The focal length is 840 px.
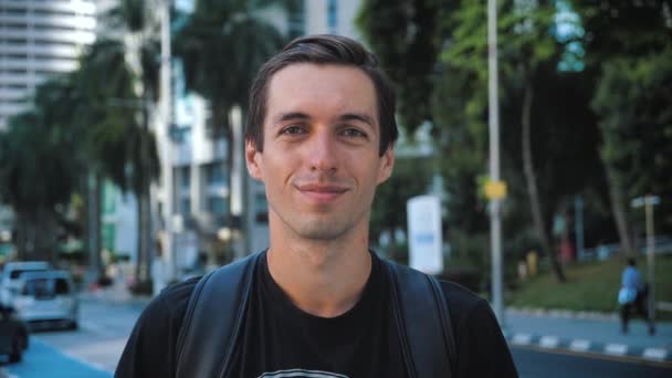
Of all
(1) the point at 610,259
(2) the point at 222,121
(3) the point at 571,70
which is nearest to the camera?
(3) the point at 571,70

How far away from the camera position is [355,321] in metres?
1.99

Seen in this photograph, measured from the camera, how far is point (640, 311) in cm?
1816

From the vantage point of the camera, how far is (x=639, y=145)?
2583cm

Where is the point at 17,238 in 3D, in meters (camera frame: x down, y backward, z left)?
(4.60, -79.06, 29.84)

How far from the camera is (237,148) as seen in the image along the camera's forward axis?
6088 cm

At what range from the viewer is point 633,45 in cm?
1603

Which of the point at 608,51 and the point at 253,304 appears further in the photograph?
the point at 608,51

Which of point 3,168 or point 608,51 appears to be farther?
point 3,168

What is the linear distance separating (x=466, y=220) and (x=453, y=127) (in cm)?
1310

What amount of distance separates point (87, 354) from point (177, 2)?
2383 inches

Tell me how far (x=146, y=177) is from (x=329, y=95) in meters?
40.1

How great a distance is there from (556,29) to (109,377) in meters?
15.0

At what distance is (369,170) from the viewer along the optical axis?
207 centimetres

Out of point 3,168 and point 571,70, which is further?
point 3,168

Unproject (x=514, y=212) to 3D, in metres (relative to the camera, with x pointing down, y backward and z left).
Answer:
(1.05, -37.28, -7.88)

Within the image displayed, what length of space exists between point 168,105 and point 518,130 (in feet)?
41.2

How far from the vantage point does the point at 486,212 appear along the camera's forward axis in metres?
40.5

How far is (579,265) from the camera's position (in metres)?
33.0

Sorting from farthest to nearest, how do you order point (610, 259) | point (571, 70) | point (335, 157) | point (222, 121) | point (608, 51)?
point (222, 121), point (610, 259), point (571, 70), point (608, 51), point (335, 157)

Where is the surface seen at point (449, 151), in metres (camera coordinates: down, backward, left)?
(-1.41, -32.25, -4.32)

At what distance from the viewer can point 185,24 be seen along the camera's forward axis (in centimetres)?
4100

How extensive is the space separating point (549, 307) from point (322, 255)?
945 inches
